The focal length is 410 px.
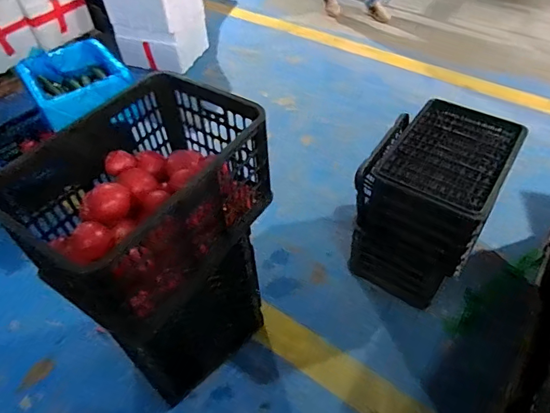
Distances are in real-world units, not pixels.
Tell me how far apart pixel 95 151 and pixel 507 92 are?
2068 millimetres

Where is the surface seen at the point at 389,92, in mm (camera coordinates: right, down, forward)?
(659, -656, 2371)

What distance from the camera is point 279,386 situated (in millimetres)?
1297

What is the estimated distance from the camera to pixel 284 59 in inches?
97.00

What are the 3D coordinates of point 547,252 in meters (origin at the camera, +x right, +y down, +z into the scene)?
(0.995, 0.166, 1.496)

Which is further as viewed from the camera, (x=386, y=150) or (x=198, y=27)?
(x=198, y=27)

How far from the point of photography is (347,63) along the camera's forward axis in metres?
2.42

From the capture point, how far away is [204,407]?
4.237 ft

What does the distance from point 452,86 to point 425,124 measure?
1075 mm

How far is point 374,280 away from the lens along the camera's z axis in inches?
59.10

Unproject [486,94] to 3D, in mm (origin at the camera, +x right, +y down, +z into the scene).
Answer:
(1112, -586, 2158)

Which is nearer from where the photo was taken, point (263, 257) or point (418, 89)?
point (263, 257)

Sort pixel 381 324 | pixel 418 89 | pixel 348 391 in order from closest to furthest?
1. pixel 348 391
2. pixel 381 324
3. pixel 418 89

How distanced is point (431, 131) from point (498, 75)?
1.61 metres

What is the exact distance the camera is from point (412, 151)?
4.095 ft

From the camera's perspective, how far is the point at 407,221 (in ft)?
4.62

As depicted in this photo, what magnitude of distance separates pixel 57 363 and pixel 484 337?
1.46m

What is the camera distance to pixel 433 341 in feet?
4.58

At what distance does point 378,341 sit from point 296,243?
49.0 cm

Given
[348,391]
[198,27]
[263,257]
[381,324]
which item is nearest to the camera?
[348,391]

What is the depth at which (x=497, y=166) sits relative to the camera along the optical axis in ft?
3.88

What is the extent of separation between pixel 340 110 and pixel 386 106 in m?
0.26

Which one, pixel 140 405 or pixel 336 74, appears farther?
pixel 336 74
